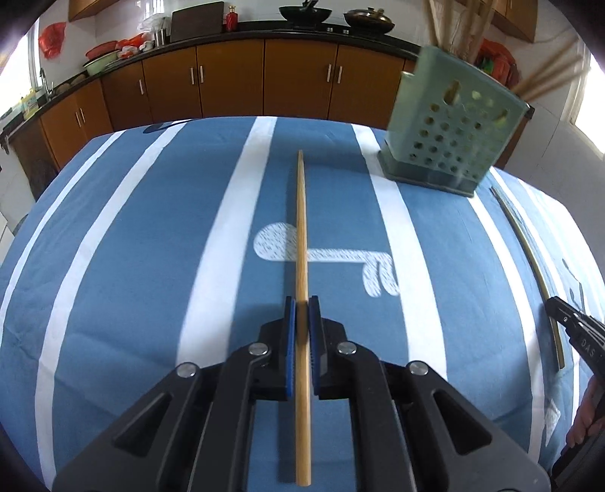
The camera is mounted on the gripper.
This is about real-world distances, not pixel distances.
distance from the spot at column 342, row 197 to the spot at column 180, row 180 is roughly 15.2 cm
Seen from the camera, the spot at column 398, row 358 lies at a depth of 11.7 cm.
Checking the spot at column 342, row 197 against the spot at column 217, row 251, the farther from the camera turns out to be the spot at column 342, row 197.
In camera coordinates, the spot at column 459, row 304 has a depth of 14.1 cm.
distance from the spot at column 331, row 296 to the spot at column 475, row 371 is roughly 11.9 cm
The camera is separated from the spot at column 180, row 180 by 19.5 cm.
The camera sees the spot at column 331, row 296 at a depth of 13.9 cm.
In this image, the depth of the spot at column 475, row 371 is roughly 10.8 cm.
